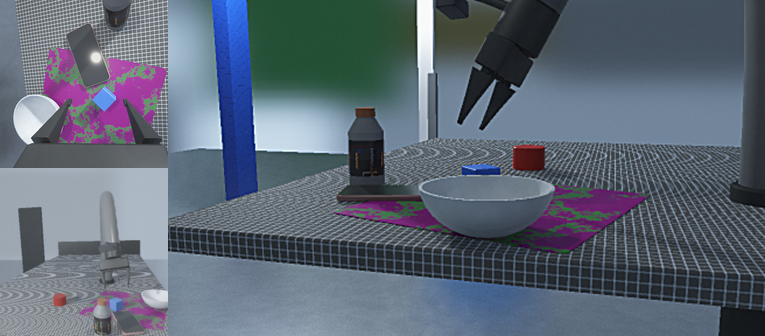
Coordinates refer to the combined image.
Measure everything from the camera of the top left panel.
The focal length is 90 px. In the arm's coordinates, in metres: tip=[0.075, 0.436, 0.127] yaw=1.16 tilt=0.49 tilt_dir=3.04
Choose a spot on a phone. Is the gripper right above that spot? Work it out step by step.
Phone: pixel (88, 55)
Going straight down, the gripper lands at: (101, 94)
Offset right in the picture ≈ -0.041 m
Offset up in the picture ≈ 0.091 m
Picture right, in the arm's axes = (cos(yaw), sin(yaw)) = (cos(1.16), sin(1.16)) = (0.399, 0.917)
Picture up, in the arm's axes = (-sin(yaw), cos(yaw)) = (-0.917, 0.399)
Move = offset right * picture right + offset up * picture up = -0.041 * (0.399, 0.917) + 0.091 * (-0.917, 0.399) = (-0.100, -0.001) m
Target = tip + move = (0.075, 0.436) + (-0.100, -0.001) = (-0.025, 0.435) m
Length of the move = sqrt((-0.100)^2 + (-0.001)^2) = 0.100 m
Lined up (within 0.02 m)? 0.100 >= 0.02, so no
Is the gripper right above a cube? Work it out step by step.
Cube: pixel (104, 98)
Going straight down, the gripper lands at: (101, 94)
Offset right in the picture ≈ 0.006 m
Offset up in the picture ≈ -0.012 m
Picture right, in the arm's axes = (cos(yaw), sin(yaw)) = (cos(1.16), sin(1.16)) = (0.399, 0.917)
Picture up, in the arm's axes = (-sin(yaw), cos(yaw)) = (-0.917, 0.399)
Move = offset right * picture right + offset up * picture up = 0.006 * (0.399, 0.917) + (-0.012) * (-0.917, 0.399) = (0.013, 0.001) m
Target = tip + move = (0.075, 0.436) + (0.013, 0.001) = (0.088, 0.437) m
Length of the move = sqrt(0.013^2 + 0.001^2) = 0.013 m
Lined up (within 0.02 m)? 0.013 < 0.02, so yes
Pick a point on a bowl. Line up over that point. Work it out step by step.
Bowl: pixel (33, 115)
Going straight down, the gripper lands at: (101, 94)
Offset right in the picture ≈ -0.212 m
Offset up in the picture ≈ -0.077 m
Picture right, in the arm's axes = (cos(yaw), sin(yaw)) = (cos(1.16), sin(1.16)) = (0.399, 0.917)
Picture up, in the arm's axes = (-sin(yaw), cos(yaw)) = (-0.917, 0.399)
Move = offset right * picture right + offset up * picture up = -0.212 * (0.399, 0.917) + (-0.077) * (-0.917, 0.399) = (-0.014, -0.225) m
Target = tip + move = (0.075, 0.436) + (-0.014, -0.225) = (0.061, 0.211) m
Length of the move = sqrt((-0.014)^2 + (-0.225)^2) = 0.225 m
Lined up to begin with (within 0.02 m)? 0.225 >= 0.02, so no
